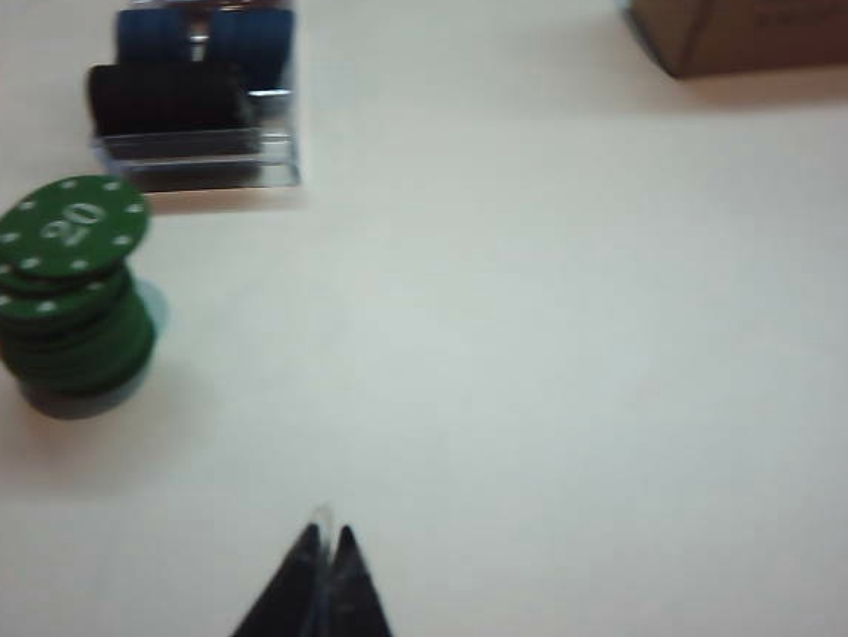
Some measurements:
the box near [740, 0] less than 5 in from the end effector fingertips no
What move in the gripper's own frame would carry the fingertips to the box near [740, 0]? right: 6.1 in, up: 1.9 in and forward: 9.5 in
